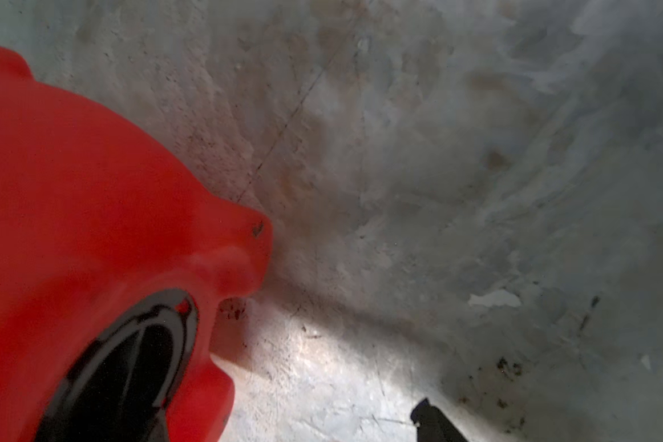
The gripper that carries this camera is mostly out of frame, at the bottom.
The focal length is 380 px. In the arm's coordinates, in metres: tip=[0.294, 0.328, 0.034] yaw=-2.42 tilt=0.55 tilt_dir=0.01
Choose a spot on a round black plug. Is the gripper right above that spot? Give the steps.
Round black plug: pixel (128, 375)
Spot straight below the gripper: (324, 373)
Gap right in the picture ≈ -0.022 m
Gap up in the picture ≈ 0.021 m
Picture right, in the arm's axes = (cos(yaw), sin(yaw)) = (cos(-2.42), sin(-2.42)) = (-0.751, -0.661)
Picture up, in the arm's axes = (-sin(yaw), cos(yaw)) = (0.661, -0.751)
Move = gap right × picture right + gap up × picture up = -0.022 × (-0.751, -0.661) + 0.021 × (0.661, -0.751) = (0.030, -0.001) m
Goal = tip + move = (0.294, 0.328) + (0.030, -0.001) = (0.324, 0.327) m
Distance to move = √(0.030² + (-0.001)²) = 0.030 m
Lined up (within 0.02 m)? 0.030 ≥ 0.02, so no
